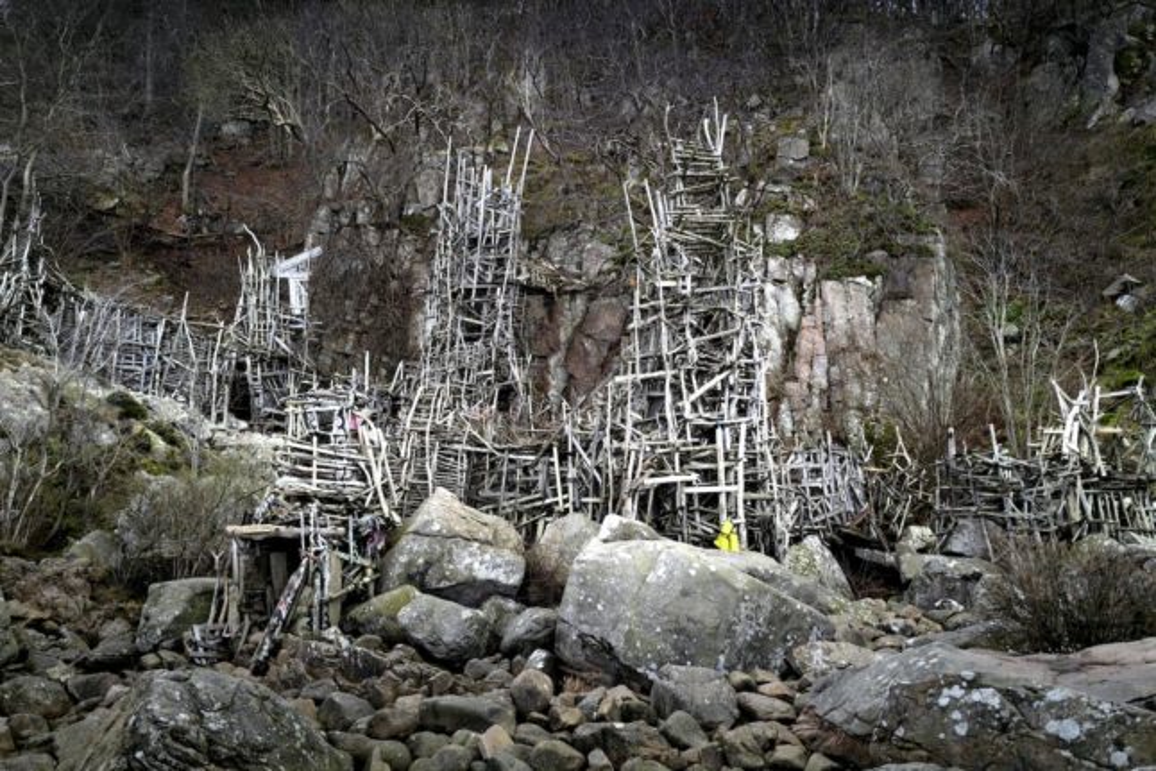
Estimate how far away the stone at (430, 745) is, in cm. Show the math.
Edges: (412, 753), (448, 736)
Real span ~ 28.8 cm
Apparent span = sqrt((448 - 412)**2 + (753 - 736)**2) = 40 px
Focal length ~ 910 px
Distance from the camera = focal length * real span / apparent span = 910 * 28.8 / 40 = 655.2 cm
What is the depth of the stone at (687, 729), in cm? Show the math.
Edges: (670, 713), (703, 746)
Real span ~ 33.2 cm
Apparent span = sqrt((703 - 670)**2 + (746 - 713)**2) = 47 px
Distance from the camera = focal length * real span / apparent span = 910 * 33.2 / 47 = 642.8 cm
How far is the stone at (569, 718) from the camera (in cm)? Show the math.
Edges: (549, 717), (585, 717)
Real span ~ 27.7 cm
Apparent span = 585 - 549 = 36 px
Distance from the camera = focal length * real span / apparent span = 910 * 27.7 / 36 = 700.2 cm
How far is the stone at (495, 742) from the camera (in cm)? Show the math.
Edges: (478, 748), (510, 735)
Real span ~ 24.2 cm
Apparent span = sqrt((510 - 478)**2 + (748 - 735)**2) = 35 px
Distance from the camera = focal length * real span / apparent span = 910 * 24.2 / 35 = 629.2 cm
